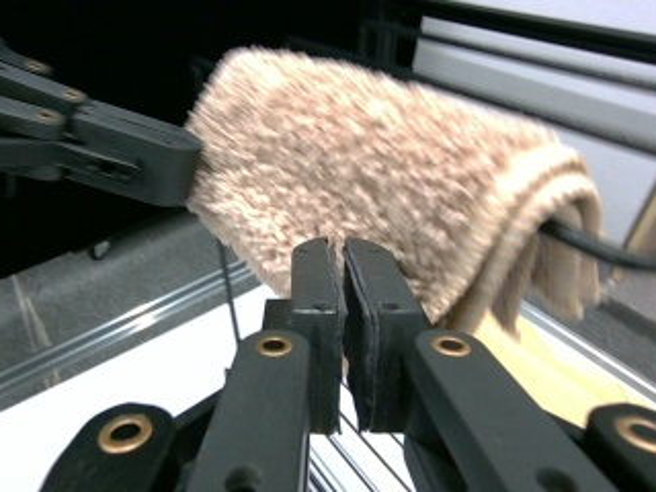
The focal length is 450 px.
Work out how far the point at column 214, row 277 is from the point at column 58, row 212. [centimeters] Roughly 48.8 cm.
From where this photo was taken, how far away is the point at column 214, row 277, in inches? The depth is 54.4 in.
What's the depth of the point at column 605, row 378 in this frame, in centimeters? About 40.2 cm.
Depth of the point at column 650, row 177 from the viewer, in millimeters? 1155 mm, roughly.
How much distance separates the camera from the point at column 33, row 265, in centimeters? Estimated at 127.4 cm.
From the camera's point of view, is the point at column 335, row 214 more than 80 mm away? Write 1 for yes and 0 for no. 1
